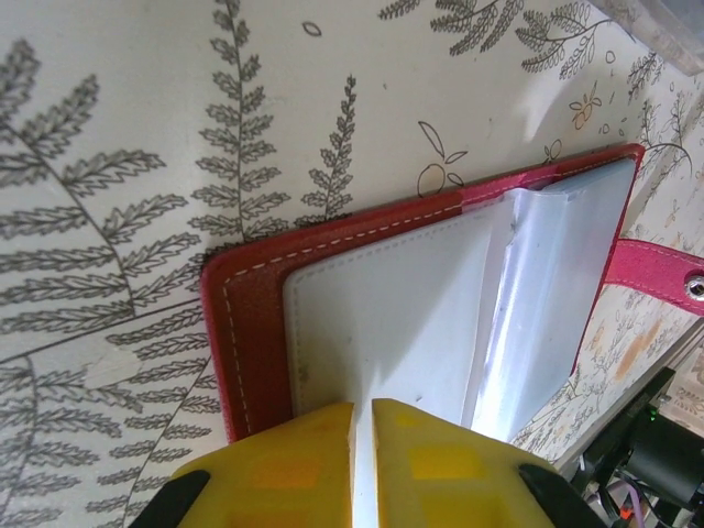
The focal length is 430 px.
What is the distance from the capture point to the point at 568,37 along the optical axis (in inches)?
4.11

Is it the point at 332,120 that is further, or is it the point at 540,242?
the point at 540,242

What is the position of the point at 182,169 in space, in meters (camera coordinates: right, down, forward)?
(-0.024, -0.013, 0.058)

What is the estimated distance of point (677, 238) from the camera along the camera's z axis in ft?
0.859

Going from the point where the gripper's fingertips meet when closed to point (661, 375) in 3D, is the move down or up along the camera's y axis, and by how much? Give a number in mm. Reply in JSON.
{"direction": "down", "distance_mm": 81}

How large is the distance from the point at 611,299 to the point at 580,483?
216 mm

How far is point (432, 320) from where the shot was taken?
0.339 ft

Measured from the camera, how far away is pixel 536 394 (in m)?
0.155

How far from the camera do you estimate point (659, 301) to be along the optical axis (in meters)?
0.302

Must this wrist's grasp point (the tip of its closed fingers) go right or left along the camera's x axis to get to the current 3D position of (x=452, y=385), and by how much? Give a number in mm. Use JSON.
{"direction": "right", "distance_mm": 26}

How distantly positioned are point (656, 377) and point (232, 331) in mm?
501

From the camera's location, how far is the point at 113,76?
0.160 feet

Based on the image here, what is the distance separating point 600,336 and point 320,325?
20.8 cm

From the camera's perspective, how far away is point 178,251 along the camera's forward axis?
6.2 centimetres

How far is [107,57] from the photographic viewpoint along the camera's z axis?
48 mm

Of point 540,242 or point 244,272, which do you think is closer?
point 244,272

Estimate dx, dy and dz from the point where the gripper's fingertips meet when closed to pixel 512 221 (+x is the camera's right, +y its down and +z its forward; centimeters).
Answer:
(3.9, -4.6, 1.9)

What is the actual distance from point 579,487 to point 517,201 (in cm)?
34.4

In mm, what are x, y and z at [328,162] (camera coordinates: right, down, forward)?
(-5, -17, 73)

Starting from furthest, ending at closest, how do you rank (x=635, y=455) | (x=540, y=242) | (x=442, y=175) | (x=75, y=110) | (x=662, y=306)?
(x=635, y=455) → (x=662, y=306) → (x=540, y=242) → (x=442, y=175) → (x=75, y=110)

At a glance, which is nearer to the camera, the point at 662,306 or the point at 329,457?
the point at 329,457

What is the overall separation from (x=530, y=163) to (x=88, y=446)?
0.380ft

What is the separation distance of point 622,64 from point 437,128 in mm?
82

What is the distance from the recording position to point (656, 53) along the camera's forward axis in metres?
0.140

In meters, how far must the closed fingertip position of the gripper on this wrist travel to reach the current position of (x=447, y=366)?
0.034

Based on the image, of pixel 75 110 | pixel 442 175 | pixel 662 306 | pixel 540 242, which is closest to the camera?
pixel 75 110

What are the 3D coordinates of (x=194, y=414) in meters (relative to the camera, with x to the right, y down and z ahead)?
(-0.028, 0.026, 0.075)
